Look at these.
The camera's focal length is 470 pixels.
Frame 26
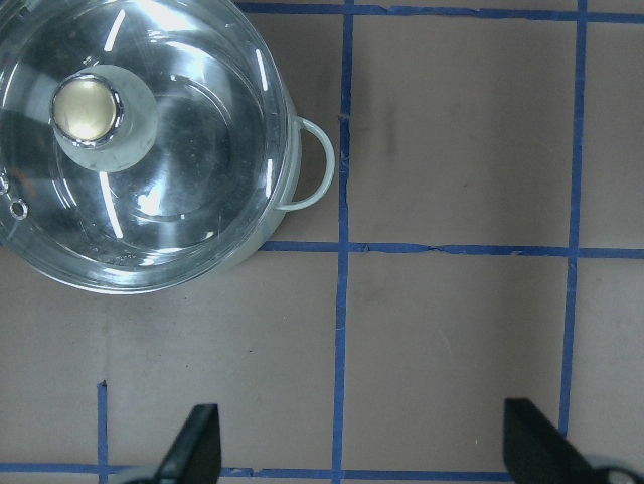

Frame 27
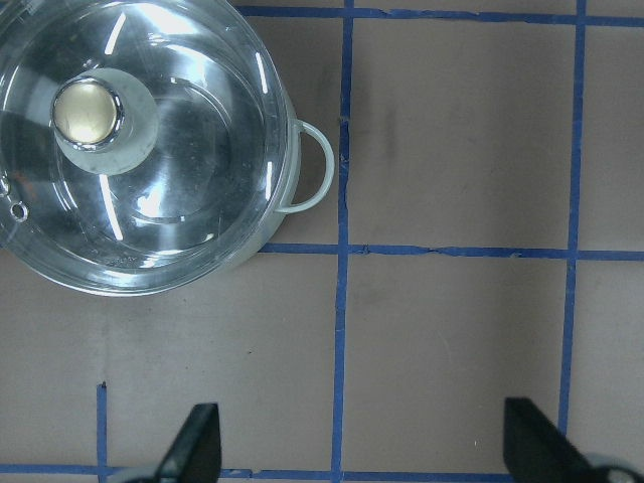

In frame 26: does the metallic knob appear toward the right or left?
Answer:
left
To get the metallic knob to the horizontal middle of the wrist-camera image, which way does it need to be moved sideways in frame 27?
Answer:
right
